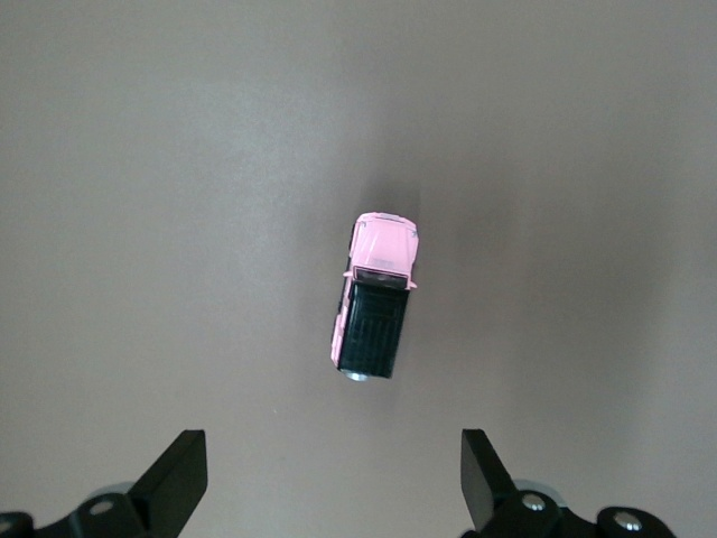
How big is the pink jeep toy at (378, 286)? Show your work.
Real size: about 12.8 cm
Opposite edges: (361, 380), (392, 216)
Size in the image = sqrt((392 - 361)^2 + (380 - 216)^2) = 167 px
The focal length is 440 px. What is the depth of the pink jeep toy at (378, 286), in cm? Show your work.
Depth = focal length * real size / size in the image = 440 * 12.8 / 167 = 33.7 cm
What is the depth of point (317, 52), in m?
0.330
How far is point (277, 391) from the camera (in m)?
0.377
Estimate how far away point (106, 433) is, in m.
0.374
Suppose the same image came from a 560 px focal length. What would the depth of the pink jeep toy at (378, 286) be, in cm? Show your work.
Depth = focal length * real size / size in the image = 560 * 12.8 / 167 = 42.9 cm
